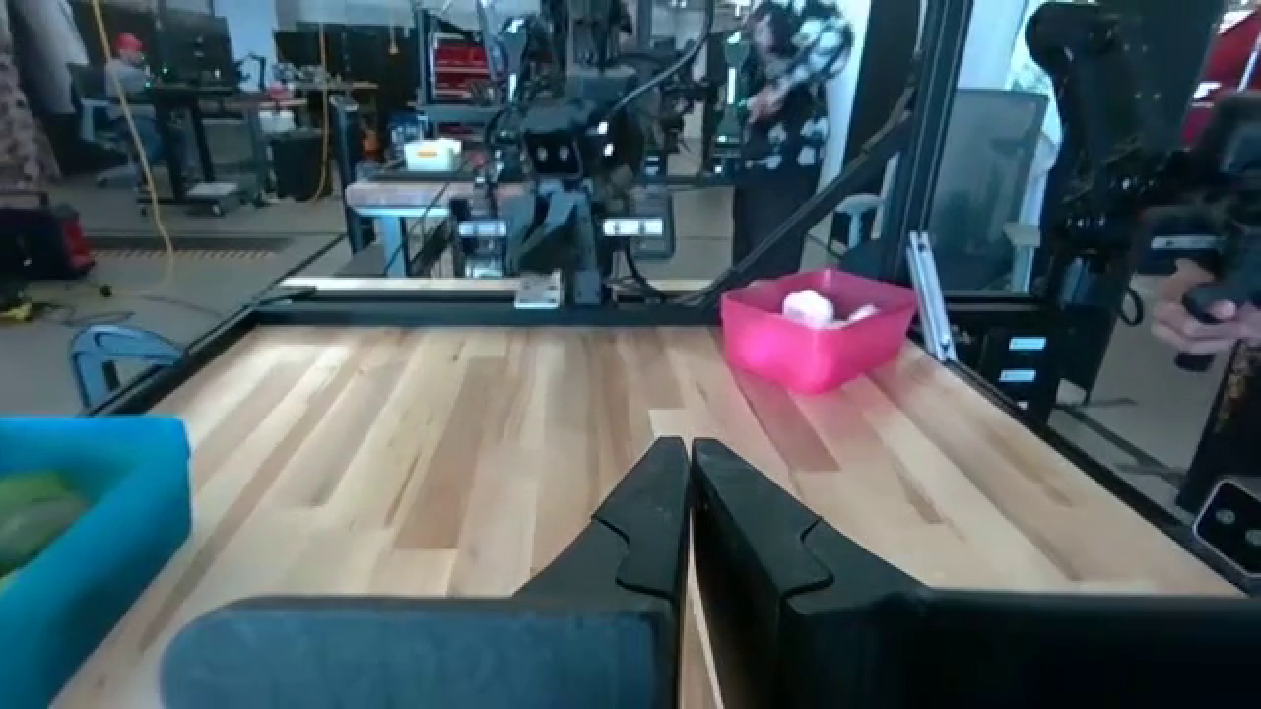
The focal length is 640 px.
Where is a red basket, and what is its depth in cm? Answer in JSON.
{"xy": [808, 357], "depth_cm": 55.6}
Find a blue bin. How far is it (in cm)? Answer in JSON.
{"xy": [121, 455], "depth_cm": 37.1}
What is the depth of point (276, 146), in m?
4.927
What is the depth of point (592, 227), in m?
0.492
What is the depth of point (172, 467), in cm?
35.2
